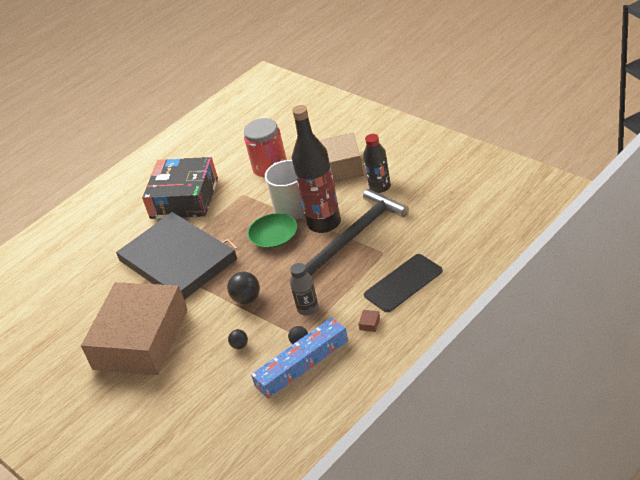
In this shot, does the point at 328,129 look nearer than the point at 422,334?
No

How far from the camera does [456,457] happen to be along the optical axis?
5.793 feet

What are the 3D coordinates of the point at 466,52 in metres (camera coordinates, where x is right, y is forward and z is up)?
(0.622, 4.269, 0.796)

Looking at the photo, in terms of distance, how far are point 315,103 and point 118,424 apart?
1040mm

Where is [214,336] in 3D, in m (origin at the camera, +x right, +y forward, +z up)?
(-0.211, 2.008, -0.193)

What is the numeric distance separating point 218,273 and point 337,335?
1.181ft

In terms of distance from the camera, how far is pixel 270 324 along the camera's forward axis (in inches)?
79.00

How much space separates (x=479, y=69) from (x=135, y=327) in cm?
257.6

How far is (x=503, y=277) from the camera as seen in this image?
167.5 centimetres

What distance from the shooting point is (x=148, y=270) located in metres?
2.147

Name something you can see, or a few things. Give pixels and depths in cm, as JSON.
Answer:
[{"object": "bottle", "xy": [303, 290], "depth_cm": 196.1}]

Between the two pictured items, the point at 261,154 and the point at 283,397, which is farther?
the point at 261,154

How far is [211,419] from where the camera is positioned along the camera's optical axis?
6.073 ft

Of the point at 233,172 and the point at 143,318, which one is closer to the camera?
the point at 143,318

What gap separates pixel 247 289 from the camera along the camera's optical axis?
6.620 ft

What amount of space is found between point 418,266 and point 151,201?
646 millimetres

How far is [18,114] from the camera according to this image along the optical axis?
14.785 ft

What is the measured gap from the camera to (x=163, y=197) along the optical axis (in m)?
2.272
